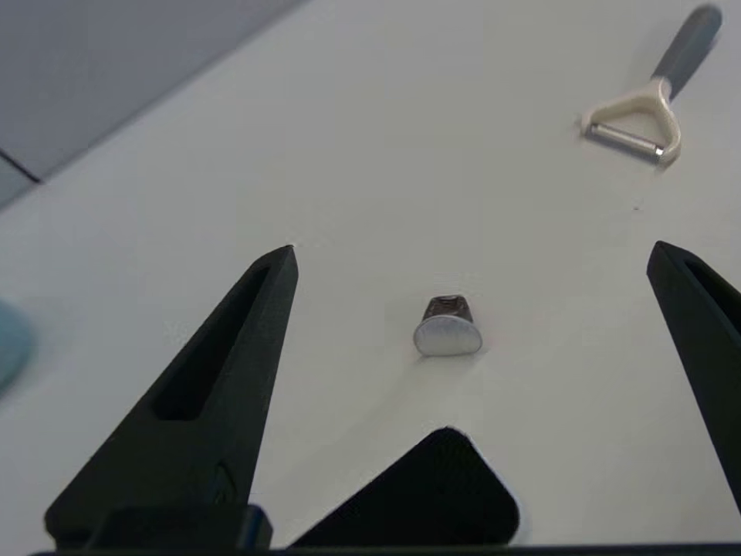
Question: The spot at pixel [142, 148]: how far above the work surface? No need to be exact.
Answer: 0 millimeters

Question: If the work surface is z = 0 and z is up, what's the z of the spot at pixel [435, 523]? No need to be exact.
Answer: 28 millimeters

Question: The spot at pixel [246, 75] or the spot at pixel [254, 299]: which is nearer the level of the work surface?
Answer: The spot at pixel [246, 75]

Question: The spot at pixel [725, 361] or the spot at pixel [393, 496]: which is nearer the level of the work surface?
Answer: The spot at pixel [393, 496]

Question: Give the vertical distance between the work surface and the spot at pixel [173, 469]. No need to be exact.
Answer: 194 millimeters

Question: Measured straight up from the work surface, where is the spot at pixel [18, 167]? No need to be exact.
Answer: 20 millimeters

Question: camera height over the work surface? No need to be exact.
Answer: 257 millimeters

